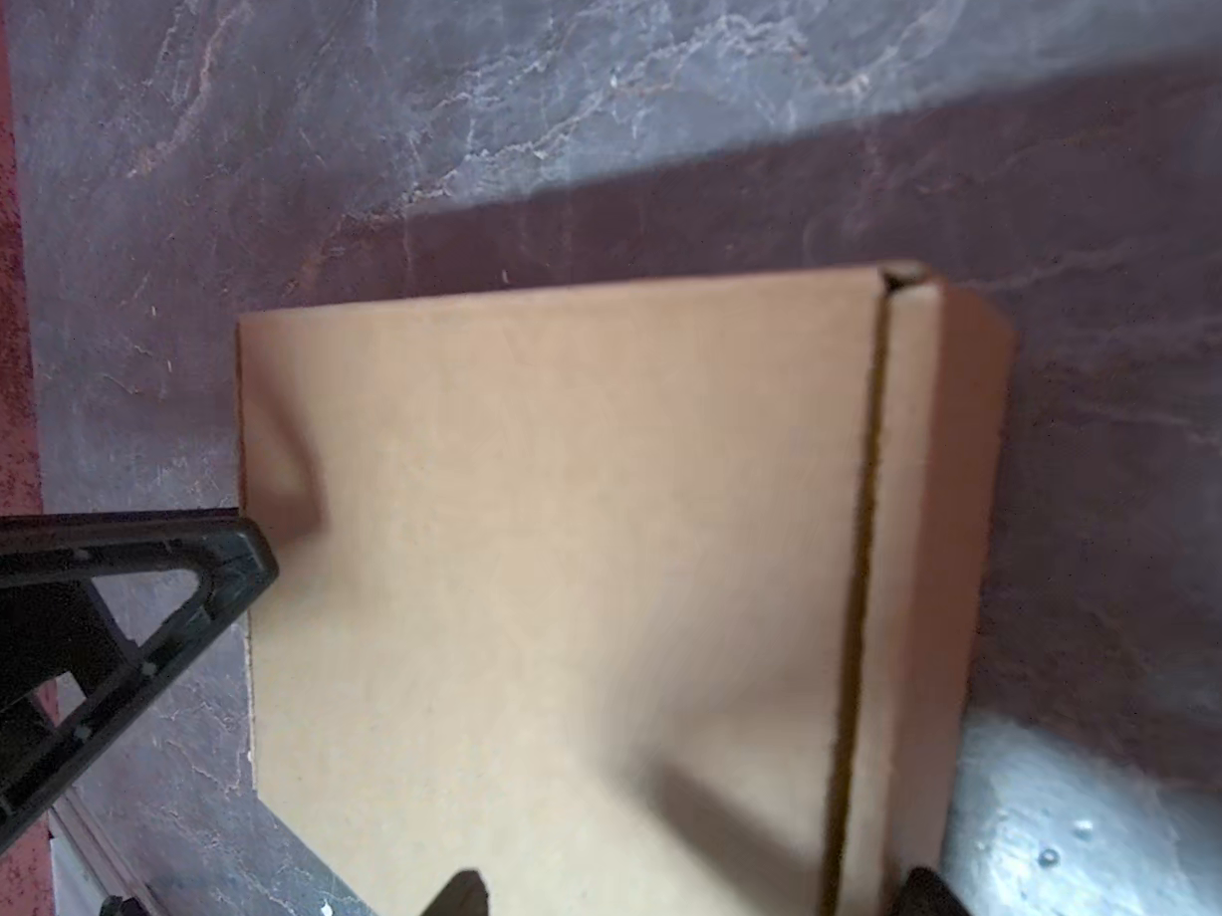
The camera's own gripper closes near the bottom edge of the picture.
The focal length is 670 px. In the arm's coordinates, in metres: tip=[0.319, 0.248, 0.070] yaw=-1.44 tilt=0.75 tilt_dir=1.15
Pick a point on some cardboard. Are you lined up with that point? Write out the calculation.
Cardboard: at (623, 514)
Spot straight below the gripper: (720, 872)
Error right in the picture ~ -0.019 m
Error up in the picture ~ 0.051 m
Picture right, in the arm's axes = (cos(yaw), sin(yaw)) = (cos(-1.44), sin(-1.44)) = (0.130, -0.991)
Picture up, in the arm's axes = (-sin(yaw), cos(yaw)) = (0.991, 0.130)
Move = error right * picture right + error up * picture up = -0.019 * (0.130, -0.991) + 0.051 * (0.991, 0.130) = (0.048, 0.025) m
New position = tip + move = (0.319, 0.248) + (0.048, 0.025) = (0.367, 0.273) m
Distance to move = sqrt(0.048**2 + 0.025**2) = 0.054 m
Lined up (within 0.02 m)? 0.054 >= 0.02, so no
